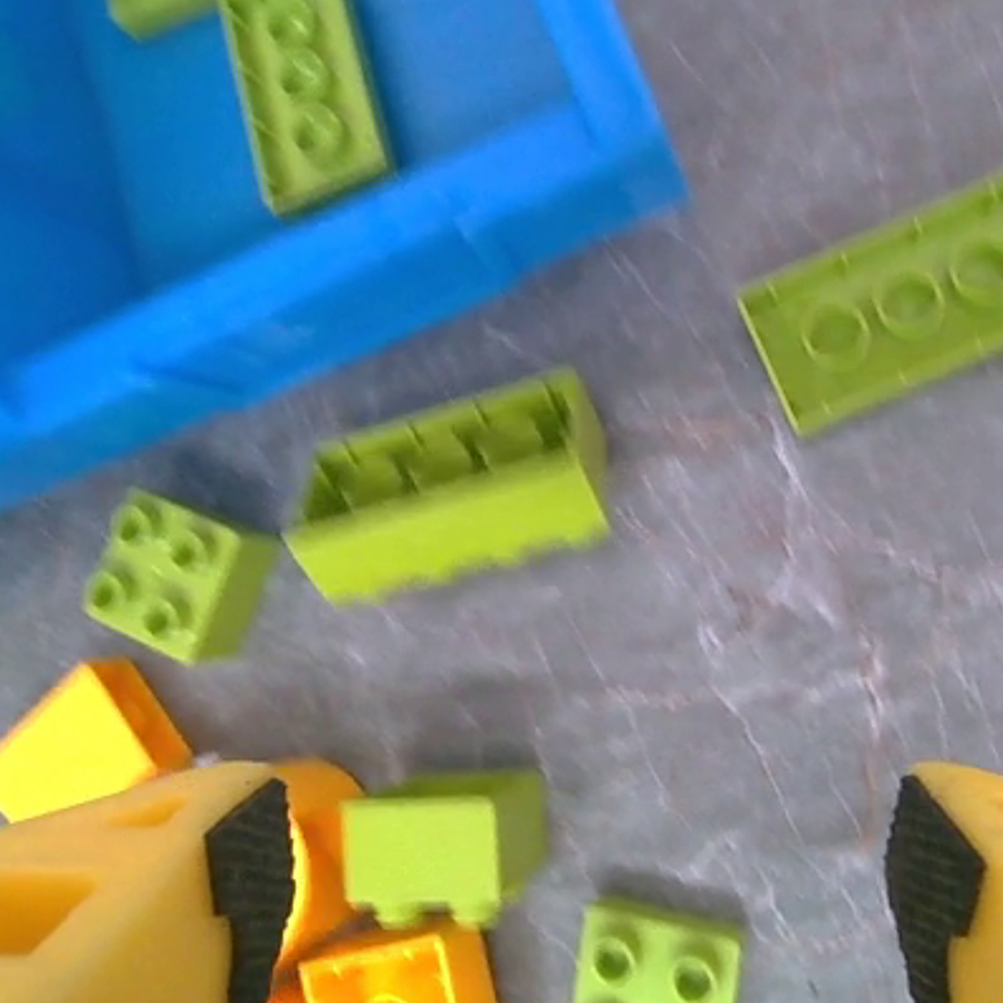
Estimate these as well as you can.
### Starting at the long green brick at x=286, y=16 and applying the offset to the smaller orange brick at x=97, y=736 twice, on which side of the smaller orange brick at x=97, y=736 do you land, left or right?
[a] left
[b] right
[a]

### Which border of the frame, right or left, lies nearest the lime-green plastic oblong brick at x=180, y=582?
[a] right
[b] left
[b]

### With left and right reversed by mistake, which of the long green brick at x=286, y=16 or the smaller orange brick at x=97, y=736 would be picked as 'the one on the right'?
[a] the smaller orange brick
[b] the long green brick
[a]

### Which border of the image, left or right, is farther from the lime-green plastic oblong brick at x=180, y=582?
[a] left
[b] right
[b]

